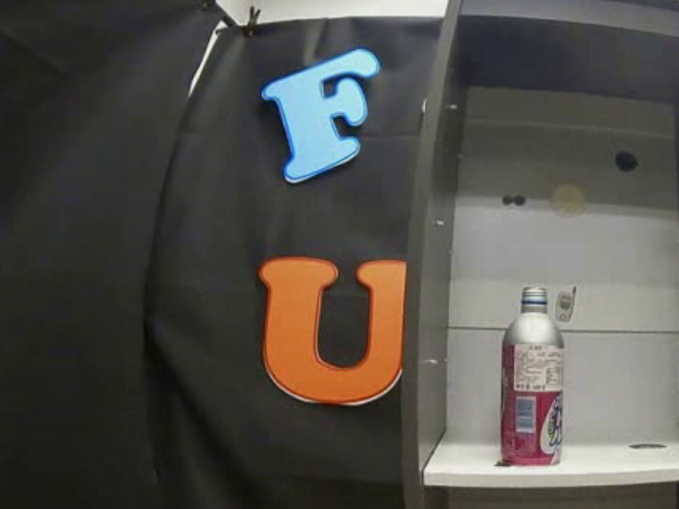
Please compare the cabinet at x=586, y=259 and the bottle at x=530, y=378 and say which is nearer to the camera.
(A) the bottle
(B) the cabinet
A
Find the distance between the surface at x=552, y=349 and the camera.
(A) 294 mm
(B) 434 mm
B
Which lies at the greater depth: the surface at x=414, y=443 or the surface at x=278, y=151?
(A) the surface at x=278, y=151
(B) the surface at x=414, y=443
A
